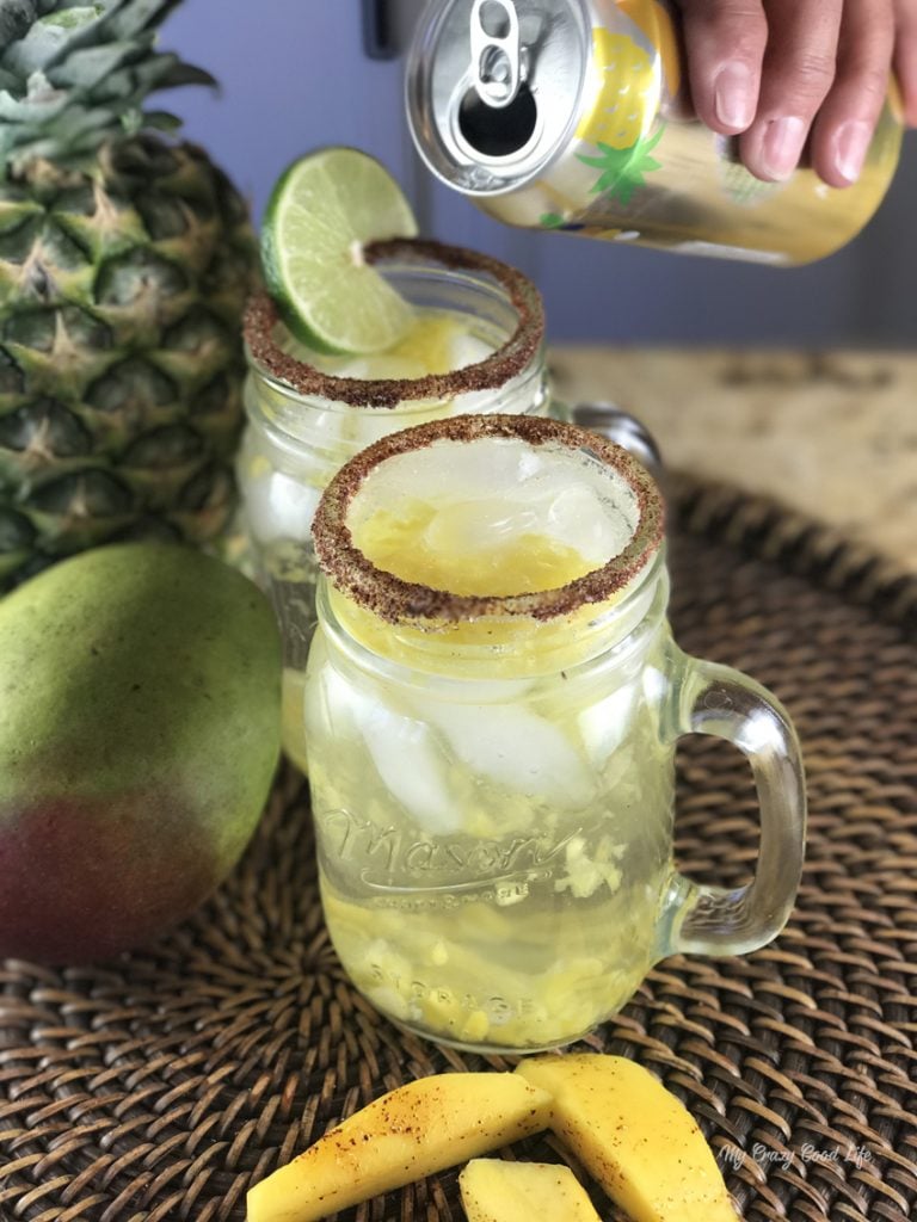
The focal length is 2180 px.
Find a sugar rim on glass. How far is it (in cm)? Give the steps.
Position in the image: (478, 606)
Edges: (314, 543), (662, 511)
Apparent size = √((662 - 314)² + (543 - 511)²) = 349 px
Physical size ≈ 7.0 cm
Distance from the camera = focal length × physical size / apparent size = 2180 × 7.0 / 349 = 43.7 cm
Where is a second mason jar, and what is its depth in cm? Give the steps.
Position in the image: (374, 405)
Edges: (253, 562), (488, 258)
Apparent size = √((488 - 253)² + (562 - 258)²) = 384 px
Physical size ≈ 9.4 cm
Distance from the camera = focal length × physical size / apparent size = 2180 × 9.4 / 384 = 53.4 cm
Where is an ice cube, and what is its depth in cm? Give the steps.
Position in the image: (515, 751)
Edges: (423, 705), (595, 791)
Apparent size = √((595 - 423)² + (791 - 705)²) = 192 px
Physical size ≈ 3.9 cm
Distance from the camera = focal length × physical size / apparent size = 2180 × 3.9 / 192 = 44.3 cm
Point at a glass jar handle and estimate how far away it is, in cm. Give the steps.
Position in the image: (777, 814)
Edges: (742, 954), (746, 674)
Apparent size = √((746 - 742)² + (954 - 674)²) = 280 px
Physical size ≈ 6.0 cm
Distance from the camera = focal length × physical size / apparent size = 2180 × 6.0 / 280 = 46.7 cm
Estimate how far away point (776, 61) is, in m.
0.513
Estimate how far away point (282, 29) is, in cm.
64.5
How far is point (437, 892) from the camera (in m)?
0.467
